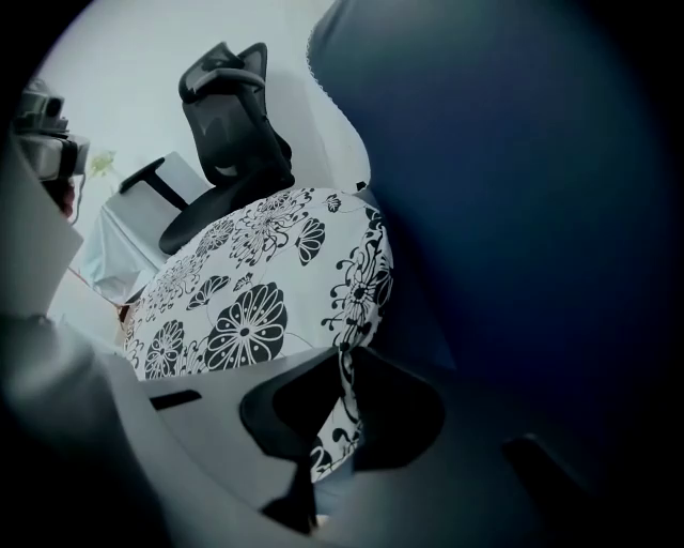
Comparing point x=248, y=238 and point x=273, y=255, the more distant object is point x=248, y=238.
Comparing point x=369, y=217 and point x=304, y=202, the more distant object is point x=304, y=202.
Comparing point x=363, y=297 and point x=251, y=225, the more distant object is point x=251, y=225.
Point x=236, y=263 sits 20 cm from the camera.
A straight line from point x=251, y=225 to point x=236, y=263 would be 8 cm long.
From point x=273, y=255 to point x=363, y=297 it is 12 cm.
